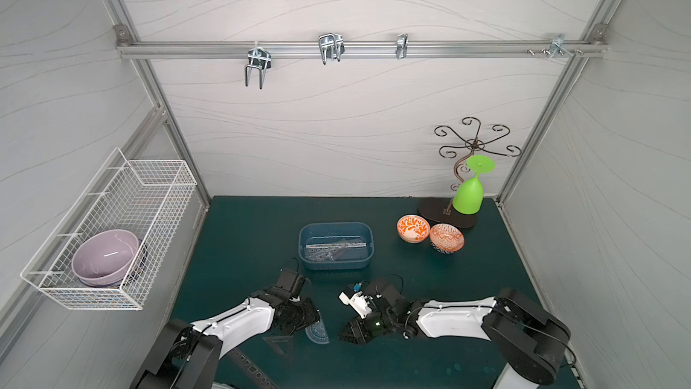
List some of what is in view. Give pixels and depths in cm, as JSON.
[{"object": "small clear triangle ruler", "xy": [285, 349], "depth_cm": 86.8}, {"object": "long thin clear ruler", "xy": [331, 245], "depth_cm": 107.7}, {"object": "clear stencil template ruler", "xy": [328, 252], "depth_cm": 106.4}, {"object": "blue plastic storage box", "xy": [322, 245], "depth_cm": 108.0}, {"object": "green plastic goblet", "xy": [469, 197], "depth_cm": 92.8}, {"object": "dark straight stencil ruler", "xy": [265, 381], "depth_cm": 81.5}]
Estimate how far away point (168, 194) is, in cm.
69.4
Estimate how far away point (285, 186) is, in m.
1.216
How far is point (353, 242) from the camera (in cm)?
108.9
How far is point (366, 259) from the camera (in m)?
0.981
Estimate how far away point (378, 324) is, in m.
0.763
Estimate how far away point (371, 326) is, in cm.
78.3
